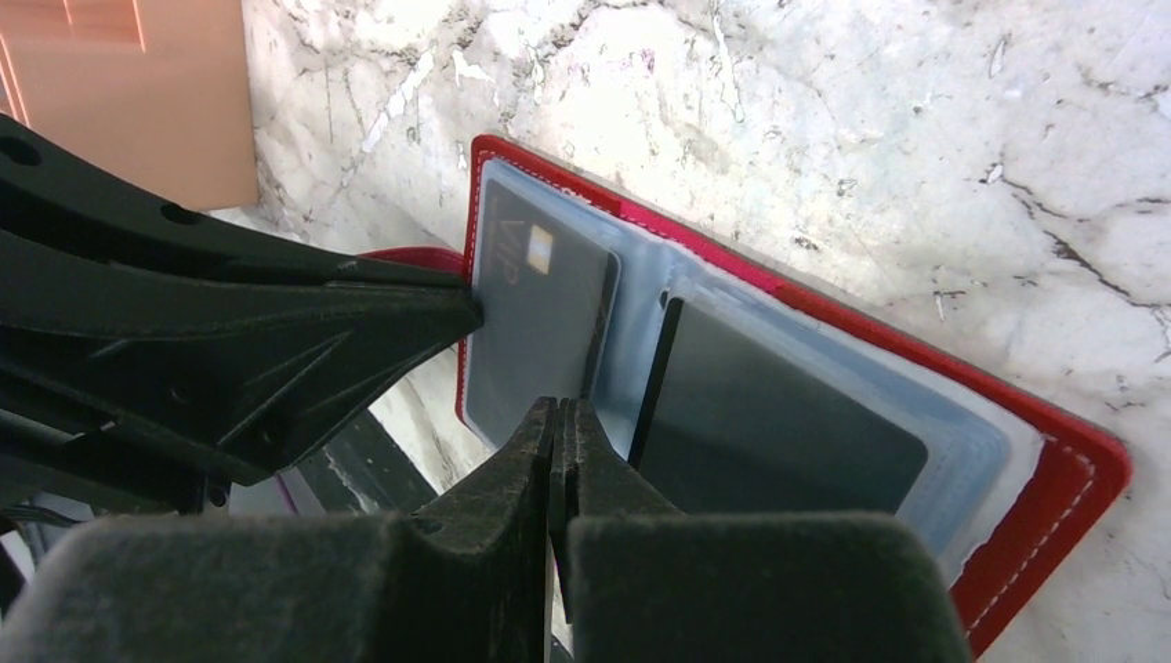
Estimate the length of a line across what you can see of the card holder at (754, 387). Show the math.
Actual size ≈ 15.7 cm
Edges: (465, 276), (1062, 556)
Size in the image = √((1062 − 465)² + (556 − 276)²) = 659 px
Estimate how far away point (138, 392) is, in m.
0.144
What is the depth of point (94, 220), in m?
0.139
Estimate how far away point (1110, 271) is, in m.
0.081
